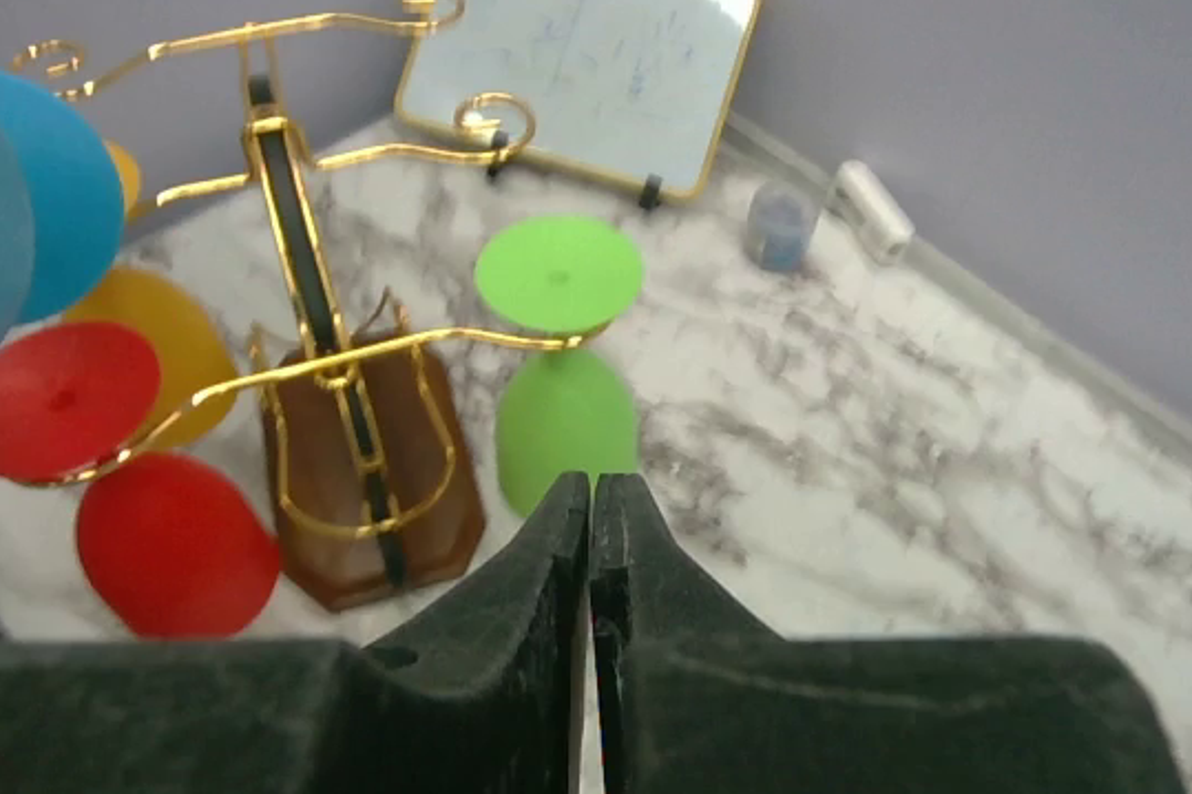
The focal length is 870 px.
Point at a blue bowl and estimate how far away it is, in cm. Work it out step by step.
Pixel: (69, 171)
Edges: (26, 80), (80, 296)
Span in pixels = √((80 - 26)² + (296 - 80)²) = 223 px
Physical span ≈ 6.2 cm
Depth = focal length × physical span / span in pixels = 870 × 6.2 / 223 = 24.2 cm
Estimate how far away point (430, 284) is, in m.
0.730
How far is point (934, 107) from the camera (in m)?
0.721
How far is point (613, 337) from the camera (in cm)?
71.2
